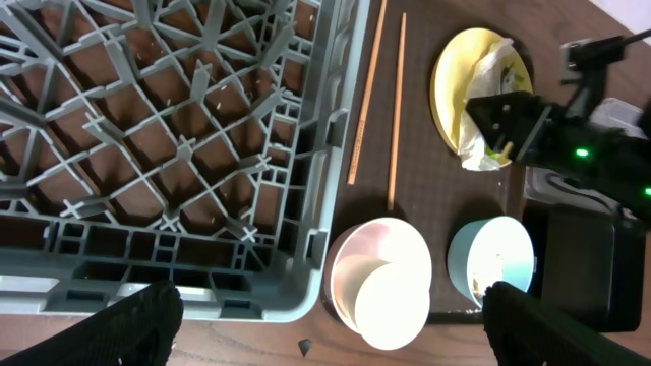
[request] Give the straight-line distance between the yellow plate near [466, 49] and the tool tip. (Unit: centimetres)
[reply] 43.6 centimetres
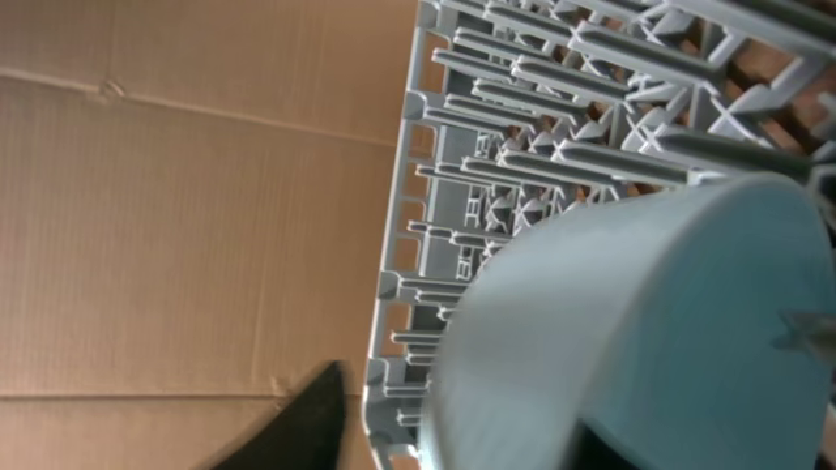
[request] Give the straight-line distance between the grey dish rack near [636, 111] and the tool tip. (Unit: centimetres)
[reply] 23.0 centimetres
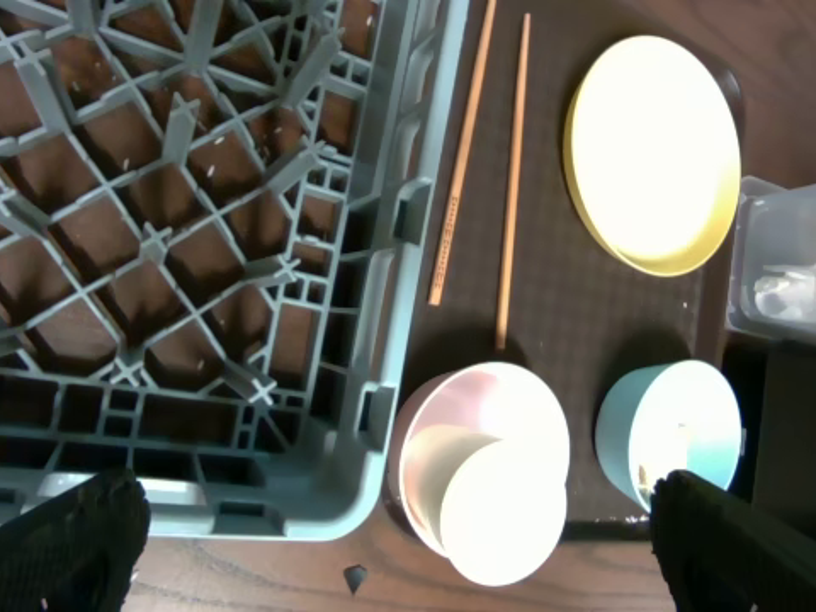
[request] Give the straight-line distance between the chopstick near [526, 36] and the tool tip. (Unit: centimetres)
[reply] 38.4 centimetres
